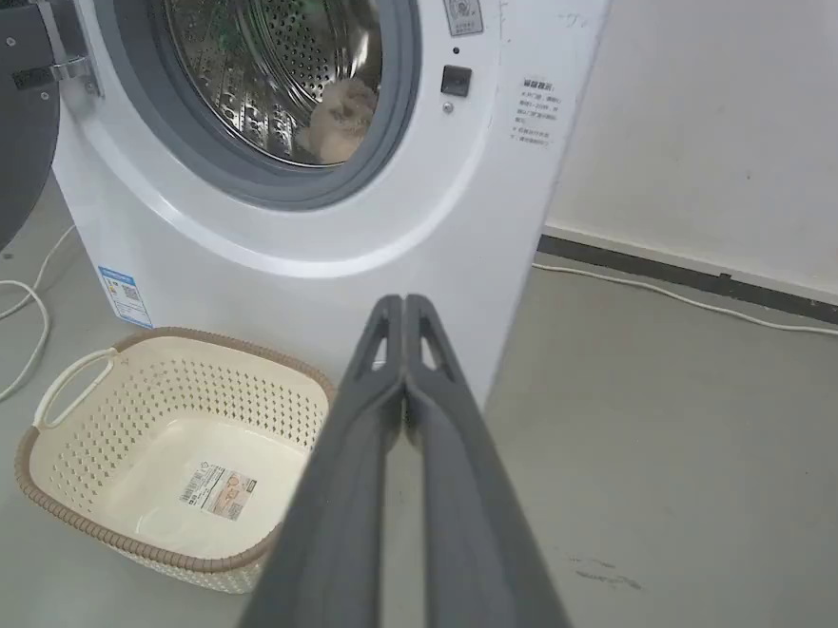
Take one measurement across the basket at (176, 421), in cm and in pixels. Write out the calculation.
True size ≈ 25.5 cm
Endpoints: (122, 553), (212, 334)
Size in pixels = √((212 - 122)² + (553 - 334)²) = 237 px
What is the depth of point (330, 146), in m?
0.624
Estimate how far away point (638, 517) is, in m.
0.588
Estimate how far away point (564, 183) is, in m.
0.919
